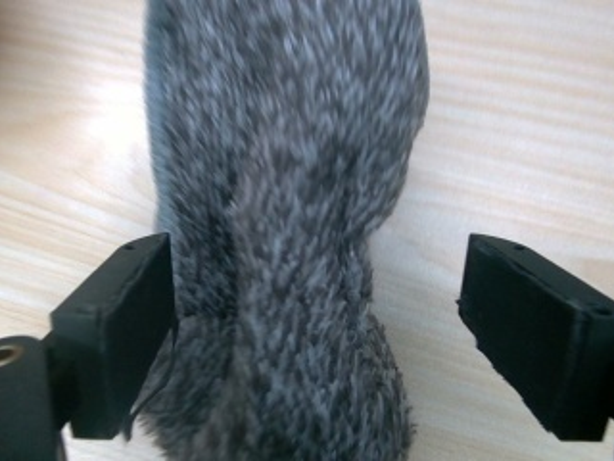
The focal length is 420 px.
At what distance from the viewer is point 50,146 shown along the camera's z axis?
0.157 metres

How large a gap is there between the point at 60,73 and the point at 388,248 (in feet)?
0.504

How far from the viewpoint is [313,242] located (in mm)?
76

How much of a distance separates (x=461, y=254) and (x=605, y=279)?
4.9 centimetres

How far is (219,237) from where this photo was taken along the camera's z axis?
0.330 feet

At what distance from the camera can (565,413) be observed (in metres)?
0.070

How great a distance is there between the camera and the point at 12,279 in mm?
138

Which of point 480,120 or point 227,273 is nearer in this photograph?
point 227,273

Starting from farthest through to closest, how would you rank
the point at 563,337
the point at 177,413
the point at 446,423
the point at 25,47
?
the point at 25,47 → the point at 446,423 → the point at 177,413 → the point at 563,337

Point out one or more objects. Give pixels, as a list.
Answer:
- grey furry toy [288, 193]

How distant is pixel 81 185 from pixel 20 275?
0.038 meters

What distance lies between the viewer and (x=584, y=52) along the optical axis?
18.8 cm

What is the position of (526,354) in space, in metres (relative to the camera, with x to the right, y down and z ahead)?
(0.040, 0.023, 0.078)

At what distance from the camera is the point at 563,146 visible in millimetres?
169

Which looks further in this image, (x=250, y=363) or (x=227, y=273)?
(x=227, y=273)

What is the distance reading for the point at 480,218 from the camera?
15.6cm

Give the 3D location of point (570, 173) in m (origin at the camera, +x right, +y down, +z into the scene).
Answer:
(0.101, -0.022, 0.165)

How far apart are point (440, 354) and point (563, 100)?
4.71 inches
